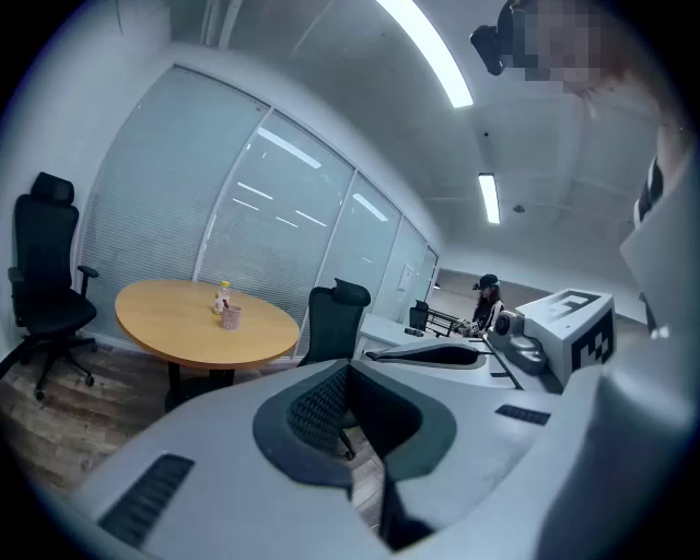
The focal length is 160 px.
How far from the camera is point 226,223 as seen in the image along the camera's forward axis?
1121 mm

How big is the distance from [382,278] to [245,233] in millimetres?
1941

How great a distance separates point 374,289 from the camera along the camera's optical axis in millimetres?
2490

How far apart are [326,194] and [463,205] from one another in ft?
10.81

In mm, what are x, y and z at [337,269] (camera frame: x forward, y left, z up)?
(1954, 158, 127)

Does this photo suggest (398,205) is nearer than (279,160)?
No

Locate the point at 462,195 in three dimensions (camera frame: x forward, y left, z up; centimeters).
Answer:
(287.5, -234.9, 179.8)

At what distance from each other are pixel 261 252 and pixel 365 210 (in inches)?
53.11

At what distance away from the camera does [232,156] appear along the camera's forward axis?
98.7cm

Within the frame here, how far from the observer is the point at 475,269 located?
3394 mm

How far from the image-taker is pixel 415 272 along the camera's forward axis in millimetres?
3229

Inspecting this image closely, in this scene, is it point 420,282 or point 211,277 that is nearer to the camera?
point 211,277

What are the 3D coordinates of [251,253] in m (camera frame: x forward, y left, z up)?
(1.306, 0.868, 0.237)

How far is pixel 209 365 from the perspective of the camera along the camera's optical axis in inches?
15.68

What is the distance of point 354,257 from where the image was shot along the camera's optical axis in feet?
6.85

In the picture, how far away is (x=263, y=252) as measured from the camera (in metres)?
1.37

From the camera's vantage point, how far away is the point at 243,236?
1.23 meters

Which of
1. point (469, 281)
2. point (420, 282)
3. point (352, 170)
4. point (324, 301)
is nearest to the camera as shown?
point (324, 301)

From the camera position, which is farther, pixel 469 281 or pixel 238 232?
pixel 469 281

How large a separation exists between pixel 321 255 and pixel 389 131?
2.13 m

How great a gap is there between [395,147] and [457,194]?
1800mm

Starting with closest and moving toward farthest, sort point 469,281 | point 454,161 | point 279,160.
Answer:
point 279,160 < point 454,161 < point 469,281

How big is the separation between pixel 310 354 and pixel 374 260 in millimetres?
1643
